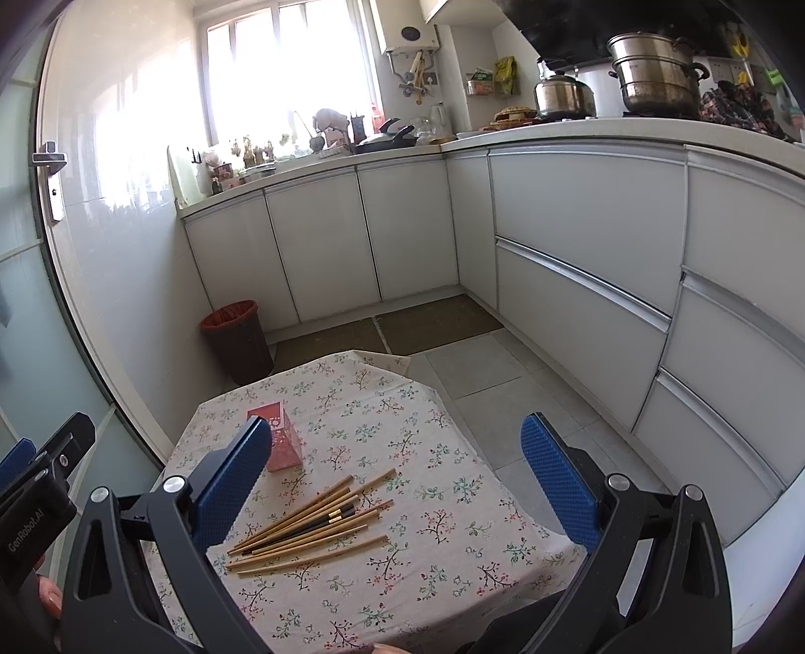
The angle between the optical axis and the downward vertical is 61 degrees.
